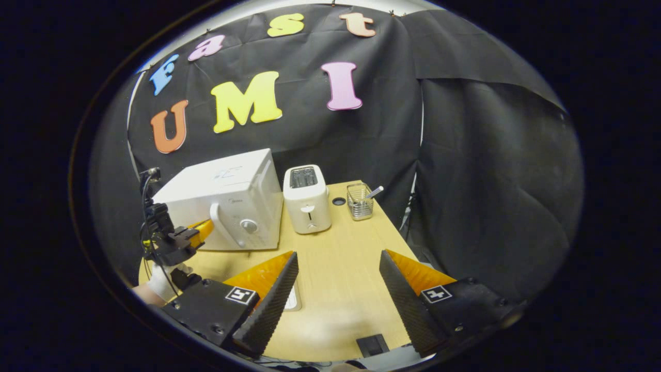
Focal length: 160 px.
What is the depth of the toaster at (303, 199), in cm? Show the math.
Actual span ≈ 12.4 cm
Edges: (284, 202), (328, 196)
Span in the image = √((328 − 284)² + (202 − 196)²) = 44 px
Distance = focal length × actual span ÷ span in the image = 160 × 12.4 ÷ 44 = 45.1 cm
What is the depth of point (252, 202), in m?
0.344
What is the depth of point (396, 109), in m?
0.733
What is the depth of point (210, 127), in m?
0.606
